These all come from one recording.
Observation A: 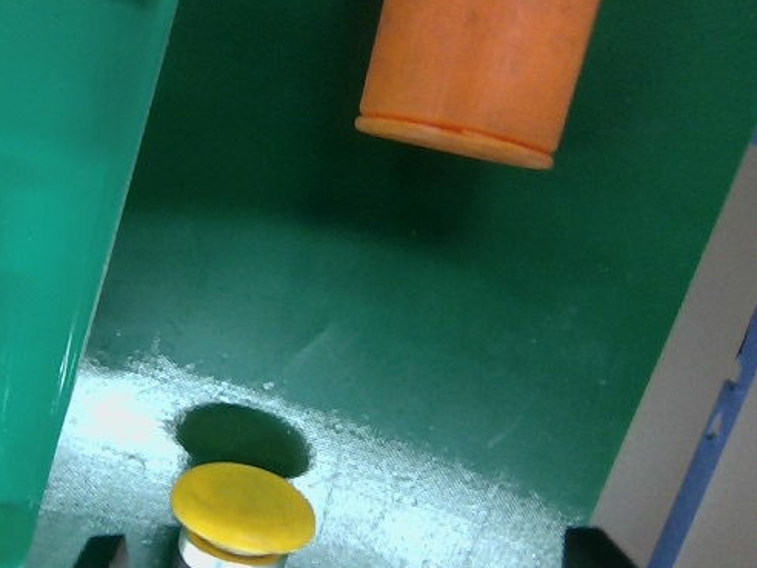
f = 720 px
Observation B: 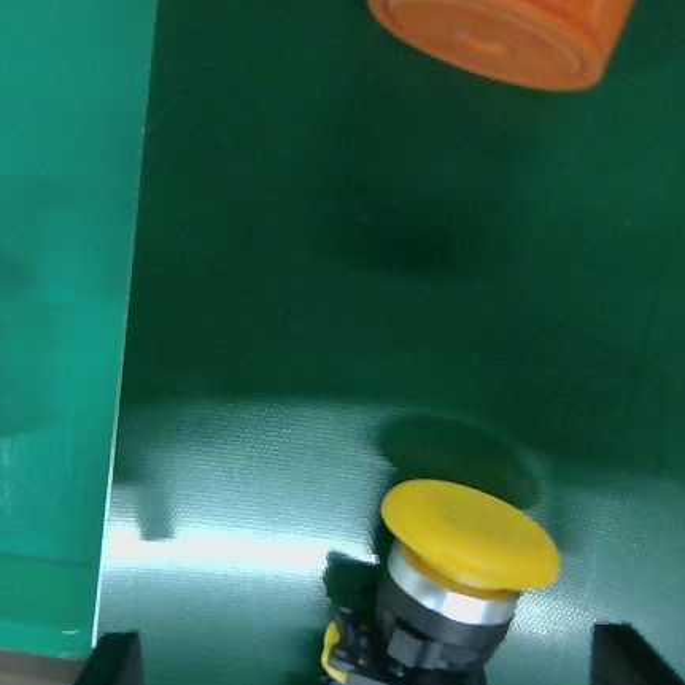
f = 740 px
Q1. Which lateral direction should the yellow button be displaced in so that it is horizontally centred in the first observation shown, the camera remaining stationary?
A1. Right.

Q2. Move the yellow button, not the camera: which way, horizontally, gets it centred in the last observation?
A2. Left.

